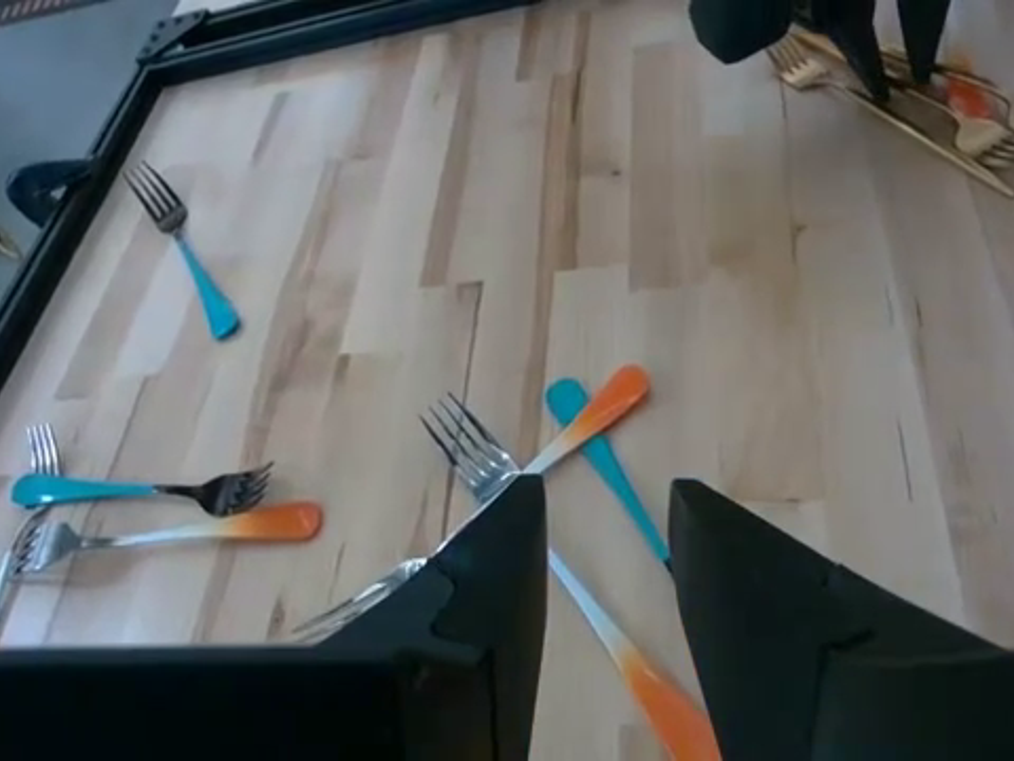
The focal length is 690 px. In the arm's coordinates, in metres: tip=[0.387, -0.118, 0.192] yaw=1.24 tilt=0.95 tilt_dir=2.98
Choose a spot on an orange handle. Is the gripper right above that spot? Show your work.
Orange handle: pixel (658, 698)
Spot straight below the gripper: (690, 703)
Error right in the picture ≈ -0.012 m
Error up in the picture ≈ 0.002 m
Picture right, in the arm's axes = (cos(yaw), sin(yaw)) = (cos(1.24), sin(1.24)) = (0.325, 0.946)
Picture up, in the arm's axes = (-sin(yaw), cos(yaw)) = (-0.946, 0.325)
Move = error right × picture right + error up × picture up = -0.012 × (0.325, 0.946) + 0.002 × (-0.946, 0.325) = (-0.006, -0.011) m
Goal = tip + move = (0.387, -0.118) + (-0.006, -0.011) = (0.381, -0.129) m
Distance to move = √((-0.006)² + (-0.011)²) = 0.013 m
Lined up (within 0.02 m)? 0.013 < 0.02, so yes
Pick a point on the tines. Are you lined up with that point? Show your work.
Tines: pixel (467, 442)
Spot straight below the gripper: (690, 703)
Error right in the picture ≈ -0.100 m
Error up in the picture ≈ 0.128 m
Picture right, in the arm's axes = (cos(yaw), sin(yaw)) = (cos(1.24), sin(1.24)) = (0.325, 0.946)
Picture up, in the arm's axes = (-sin(yaw), cos(yaw)) = (-0.946, 0.325)
Move = error right × picture right + error up × picture up = -0.100 × (0.325, 0.946) + 0.128 × (-0.946, 0.325) = (-0.154, -0.053) m
Goal = tip + move = (0.387, -0.118) + (-0.154, -0.053) = (0.233, -0.171) m
Distance to move = √((-0.154)² + (-0.053)²) = 0.163 m
Lined up (within 0.02 m)? 0.163 ≥ 0.02, so no
